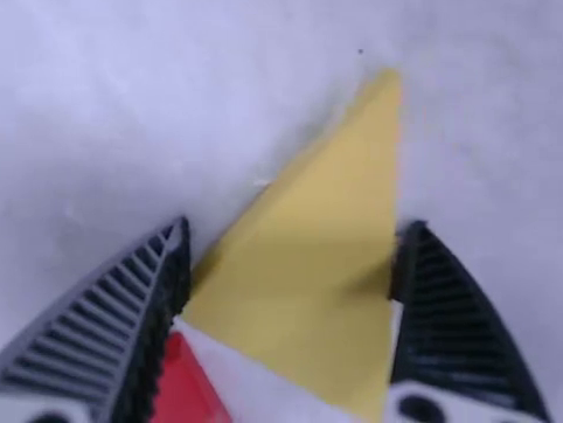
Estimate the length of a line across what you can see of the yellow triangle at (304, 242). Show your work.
Physical size ≈ 3.7 cm
Edges: (222, 239), (392, 246)
Size in the image = √((392 - 222)² + (246 - 239)²) = 170 px
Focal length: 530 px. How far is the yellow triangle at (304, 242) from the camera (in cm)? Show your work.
Depth = focal length · physical size / size in the image = 530 · 3.7 / 170 = 11.5 cm
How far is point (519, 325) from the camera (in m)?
0.12
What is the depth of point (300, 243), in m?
0.11
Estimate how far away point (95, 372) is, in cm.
8.2
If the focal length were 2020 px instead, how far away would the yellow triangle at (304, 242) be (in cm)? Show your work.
Depth = focal length · physical size / size in the image = 2020 · 3.7 / 170 = 44.0 cm
